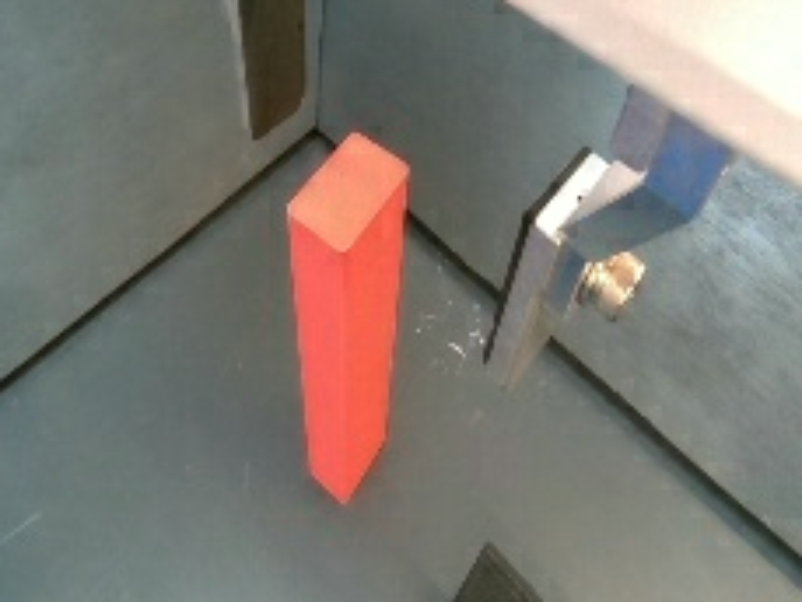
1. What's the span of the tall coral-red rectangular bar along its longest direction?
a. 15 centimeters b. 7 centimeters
a
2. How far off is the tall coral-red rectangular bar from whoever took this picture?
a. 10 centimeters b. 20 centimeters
b
